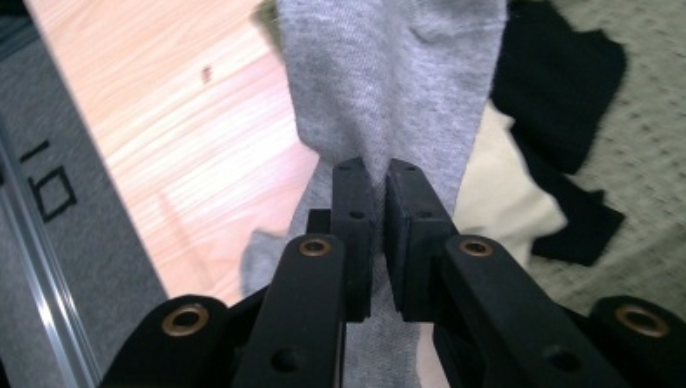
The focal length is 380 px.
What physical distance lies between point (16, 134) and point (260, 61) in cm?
117.3

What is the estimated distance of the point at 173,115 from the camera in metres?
0.310

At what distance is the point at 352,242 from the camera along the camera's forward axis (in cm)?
8.4

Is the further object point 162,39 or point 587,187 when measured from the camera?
point 162,39

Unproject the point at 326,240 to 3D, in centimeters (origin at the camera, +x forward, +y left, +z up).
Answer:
(7.8, 0.3, -1.0)

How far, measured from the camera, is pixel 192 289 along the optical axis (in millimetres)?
290

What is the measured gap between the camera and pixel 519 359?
49mm

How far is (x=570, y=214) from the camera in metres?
0.230

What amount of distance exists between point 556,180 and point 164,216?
28.5 cm

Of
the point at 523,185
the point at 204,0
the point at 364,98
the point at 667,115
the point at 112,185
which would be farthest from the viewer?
the point at 112,185

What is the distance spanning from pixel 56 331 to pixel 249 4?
1.089m

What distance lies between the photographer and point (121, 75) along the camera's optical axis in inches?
12.65

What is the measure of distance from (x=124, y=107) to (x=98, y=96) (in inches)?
1.09

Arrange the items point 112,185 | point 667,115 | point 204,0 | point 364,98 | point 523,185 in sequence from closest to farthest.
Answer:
point 364,98, point 523,185, point 667,115, point 204,0, point 112,185

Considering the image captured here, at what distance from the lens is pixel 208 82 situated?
30.9 cm

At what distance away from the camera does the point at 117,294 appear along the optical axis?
3.220ft

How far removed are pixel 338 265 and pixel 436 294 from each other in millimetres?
28

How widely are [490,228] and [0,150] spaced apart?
1.380m

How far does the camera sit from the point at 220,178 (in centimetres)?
29.8

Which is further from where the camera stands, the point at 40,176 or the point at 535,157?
the point at 40,176

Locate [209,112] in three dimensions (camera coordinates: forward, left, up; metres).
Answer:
(0.306, 0.107, 0.066)

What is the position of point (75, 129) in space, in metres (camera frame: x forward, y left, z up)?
(1.059, 0.747, 0.180)
